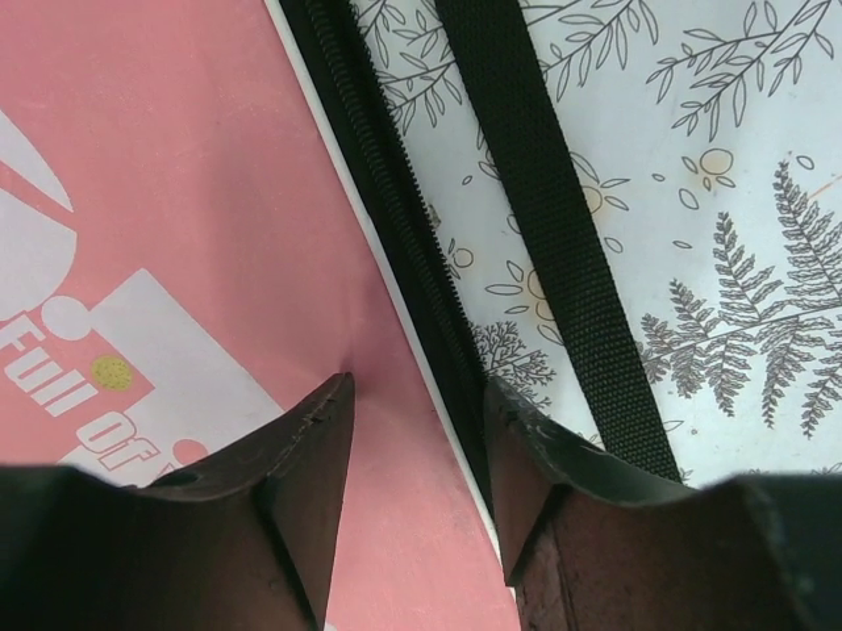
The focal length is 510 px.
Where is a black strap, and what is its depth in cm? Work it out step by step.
Location: (487, 32)
Edge pixels: (528, 250), (594, 227)
Span in pixels = sqrt((594 - 528)**2 + (250 - 227)**2) = 70 px
Actual span ~ 1.8 cm
Depth = focal length * actual span / span in pixels = 510 * 1.8 / 70 = 13.1 cm
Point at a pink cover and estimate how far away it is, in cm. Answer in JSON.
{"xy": [191, 276], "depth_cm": 13.7}
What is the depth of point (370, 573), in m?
0.165
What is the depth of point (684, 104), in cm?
12.6
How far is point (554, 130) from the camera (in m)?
0.128
